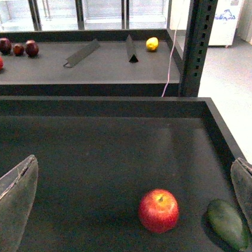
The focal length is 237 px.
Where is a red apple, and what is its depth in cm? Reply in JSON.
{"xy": [158, 210], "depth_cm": 46.0}
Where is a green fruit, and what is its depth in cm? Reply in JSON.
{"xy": [227, 224], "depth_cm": 45.0}
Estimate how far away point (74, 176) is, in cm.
61.2
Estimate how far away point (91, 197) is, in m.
0.556
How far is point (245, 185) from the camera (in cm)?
9.0
